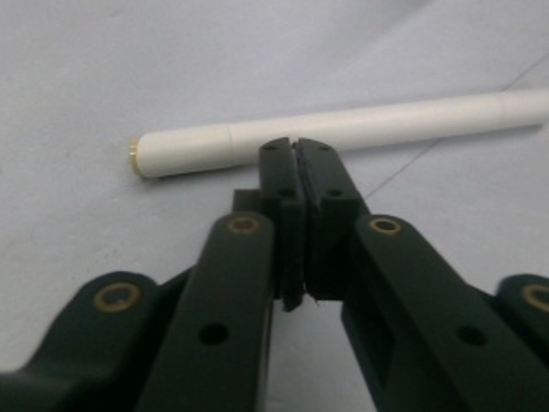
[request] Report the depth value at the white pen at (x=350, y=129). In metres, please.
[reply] approximately 0.118 metres
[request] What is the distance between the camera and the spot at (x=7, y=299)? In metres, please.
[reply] approximately 0.098 metres
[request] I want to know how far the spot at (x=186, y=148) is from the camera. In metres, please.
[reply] approximately 0.109 metres
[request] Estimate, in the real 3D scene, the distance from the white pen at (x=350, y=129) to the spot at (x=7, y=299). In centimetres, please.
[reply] approximately 11.0 centimetres
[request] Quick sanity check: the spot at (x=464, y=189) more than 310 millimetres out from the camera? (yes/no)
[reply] no
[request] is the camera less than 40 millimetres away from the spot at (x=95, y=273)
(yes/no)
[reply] no
